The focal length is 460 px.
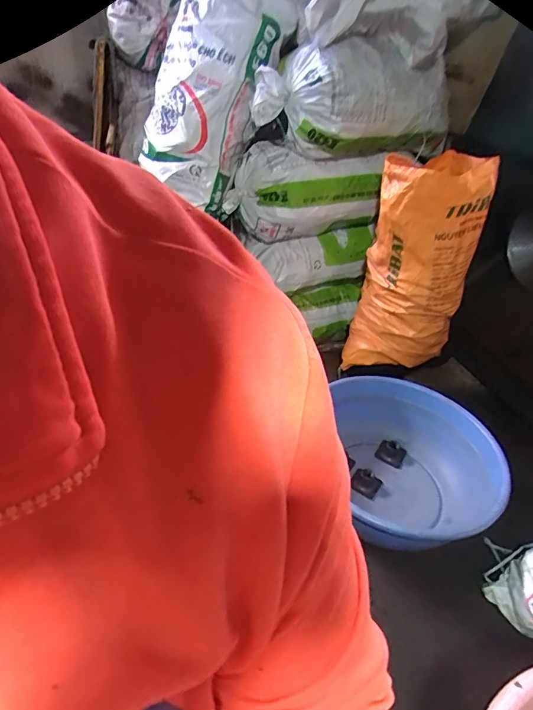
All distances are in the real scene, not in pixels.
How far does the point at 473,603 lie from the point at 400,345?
842 millimetres

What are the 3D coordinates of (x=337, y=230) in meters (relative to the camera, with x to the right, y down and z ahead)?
(0.290, -0.509, 1.859)

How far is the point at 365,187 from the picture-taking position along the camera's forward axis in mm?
1747

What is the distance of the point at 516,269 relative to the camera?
2.177 m

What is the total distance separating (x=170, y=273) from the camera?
0.520 ft

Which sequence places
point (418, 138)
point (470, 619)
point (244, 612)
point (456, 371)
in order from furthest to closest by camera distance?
1. point (456, 371)
2. point (418, 138)
3. point (470, 619)
4. point (244, 612)

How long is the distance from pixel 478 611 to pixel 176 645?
1.440 metres

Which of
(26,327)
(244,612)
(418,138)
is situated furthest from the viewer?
(418,138)

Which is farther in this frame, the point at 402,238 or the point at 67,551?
the point at 402,238

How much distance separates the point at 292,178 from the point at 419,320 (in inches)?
26.91

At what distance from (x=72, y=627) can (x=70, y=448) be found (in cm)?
6.4

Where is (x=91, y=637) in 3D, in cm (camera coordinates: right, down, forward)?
(-5.5, 8.9, 14.4)

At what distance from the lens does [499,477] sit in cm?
142.1

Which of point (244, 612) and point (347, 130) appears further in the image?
point (347, 130)

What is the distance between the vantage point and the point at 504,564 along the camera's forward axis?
1.323m

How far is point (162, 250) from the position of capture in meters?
0.159

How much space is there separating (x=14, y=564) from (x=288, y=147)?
5.397ft

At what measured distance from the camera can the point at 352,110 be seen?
4.793ft

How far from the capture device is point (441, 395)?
163.7cm

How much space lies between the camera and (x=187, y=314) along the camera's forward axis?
15.7 centimetres

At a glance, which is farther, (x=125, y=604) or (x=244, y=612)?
(x=244, y=612)

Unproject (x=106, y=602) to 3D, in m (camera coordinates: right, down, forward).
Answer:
(-0.051, 0.079, 0.146)

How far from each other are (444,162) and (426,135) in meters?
0.135
